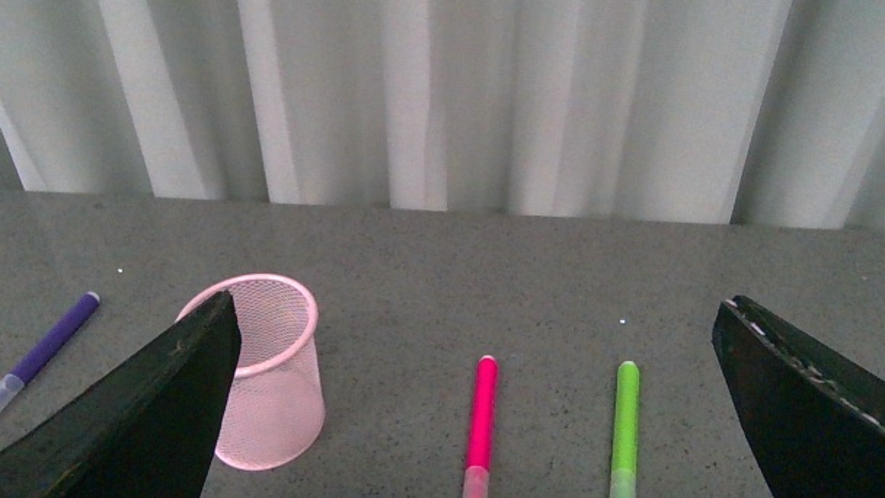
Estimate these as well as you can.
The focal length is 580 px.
**Question:** quick check: the green pen located at [623, 439] left or right of the tool tip
Use a full sentence.
**Answer:** For alignment with the green pen located at [623, 439], the direction of travel is right.

**Question:** quick check: the pink pen located at [479, 434] left or right of the tool tip
Use a full sentence.
**Answer:** For alignment with the pink pen located at [479, 434], the direction of travel is right.

**Question:** Does the TCP fall short of the green pen located at [623, 439] after 9 cm along its heading? Return a boolean.
**Answer:** True

**Question:** Tool frame: the pink pen located at [479, 434]'s up/down offset from the tool axis? Use a full sentence.
**Answer:** Seen from the wrist camera, the pink pen located at [479, 434] sits off the gripper axis vertically, at 27.6 cm down.

**Question:** Looking through the gripper camera, what's the vertical distance between the gripper's aim line and the green pen located at [623, 439]? Use a full sentence.
**Answer:** To line the gripper up with the green pen located at [623, 439] in its own frame, it must move 27.2 cm down.

